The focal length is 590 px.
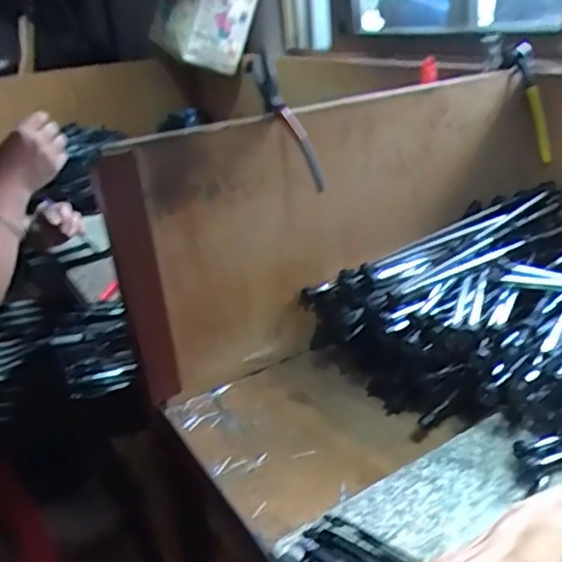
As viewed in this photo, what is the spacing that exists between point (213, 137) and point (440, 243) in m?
0.319

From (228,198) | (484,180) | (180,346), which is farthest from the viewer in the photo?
(484,180)

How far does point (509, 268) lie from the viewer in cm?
65.2

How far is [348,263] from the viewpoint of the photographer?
0.763m

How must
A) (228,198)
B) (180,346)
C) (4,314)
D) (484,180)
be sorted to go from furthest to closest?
(4,314)
(484,180)
(180,346)
(228,198)

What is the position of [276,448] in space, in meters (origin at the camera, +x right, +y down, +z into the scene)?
(-0.004, 0.171, 0.603)

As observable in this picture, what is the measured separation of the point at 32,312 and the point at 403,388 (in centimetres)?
98.1

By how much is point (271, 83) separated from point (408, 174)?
0.796ft

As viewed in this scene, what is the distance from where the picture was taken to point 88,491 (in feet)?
4.668

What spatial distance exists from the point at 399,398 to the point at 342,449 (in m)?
0.098

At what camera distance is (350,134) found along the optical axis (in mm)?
676

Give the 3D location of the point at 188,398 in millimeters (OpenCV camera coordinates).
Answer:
(-108, 138, 694)

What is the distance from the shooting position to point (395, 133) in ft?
2.426

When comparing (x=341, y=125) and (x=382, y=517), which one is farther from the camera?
(x=341, y=125)

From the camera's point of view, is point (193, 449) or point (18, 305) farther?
point (18, 305)

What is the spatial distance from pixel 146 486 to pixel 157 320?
85.9 cm

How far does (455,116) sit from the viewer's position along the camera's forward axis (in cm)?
79.7

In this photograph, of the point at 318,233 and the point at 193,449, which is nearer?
the point at 193,449

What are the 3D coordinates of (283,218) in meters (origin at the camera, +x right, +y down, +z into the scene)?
(0.004, -0.070, 0.668)

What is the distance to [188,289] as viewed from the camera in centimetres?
65.4

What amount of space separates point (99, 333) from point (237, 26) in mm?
1064

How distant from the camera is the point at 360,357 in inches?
28.24

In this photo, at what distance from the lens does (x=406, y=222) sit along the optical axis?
0.823 m
